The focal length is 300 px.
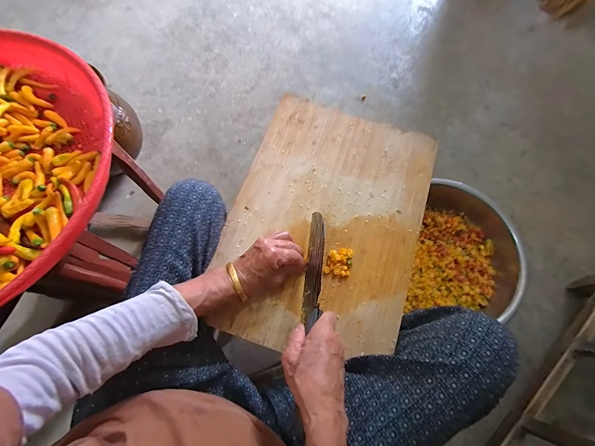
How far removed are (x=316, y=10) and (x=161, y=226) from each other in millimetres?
1070

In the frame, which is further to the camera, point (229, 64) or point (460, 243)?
point (229, 64)

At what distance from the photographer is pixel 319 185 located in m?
0.541

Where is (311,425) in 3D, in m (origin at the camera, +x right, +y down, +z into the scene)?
(0.013, 0.191, 0.286)

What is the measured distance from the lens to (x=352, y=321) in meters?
0.465

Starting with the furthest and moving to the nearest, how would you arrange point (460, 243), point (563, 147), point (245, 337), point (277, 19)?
point (277, 19), point (563, 147), point (460, 243), point (245, 337)

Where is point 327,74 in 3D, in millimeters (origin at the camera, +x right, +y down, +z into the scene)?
(102, -499, 1022)

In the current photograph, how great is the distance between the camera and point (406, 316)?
0.468 meters

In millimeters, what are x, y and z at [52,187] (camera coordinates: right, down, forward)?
(-348, -50, 433)

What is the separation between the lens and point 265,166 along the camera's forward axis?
54.9 centimetres

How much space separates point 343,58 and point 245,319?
3.103 ft

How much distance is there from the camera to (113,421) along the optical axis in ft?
1.169

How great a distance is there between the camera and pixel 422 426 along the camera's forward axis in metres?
0.331

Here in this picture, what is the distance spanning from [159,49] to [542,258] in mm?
1375

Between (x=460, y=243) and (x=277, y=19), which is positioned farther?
(x=277, y=19)

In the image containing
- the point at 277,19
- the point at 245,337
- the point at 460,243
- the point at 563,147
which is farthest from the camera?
the point at 277,19

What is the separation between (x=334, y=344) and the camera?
34.2cm

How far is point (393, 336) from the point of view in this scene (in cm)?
45.8

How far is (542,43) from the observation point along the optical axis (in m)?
1.128

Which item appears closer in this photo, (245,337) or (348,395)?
(348,395)

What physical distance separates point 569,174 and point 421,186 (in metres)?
0.714

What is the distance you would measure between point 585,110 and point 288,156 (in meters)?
1.145

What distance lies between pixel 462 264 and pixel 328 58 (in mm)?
785
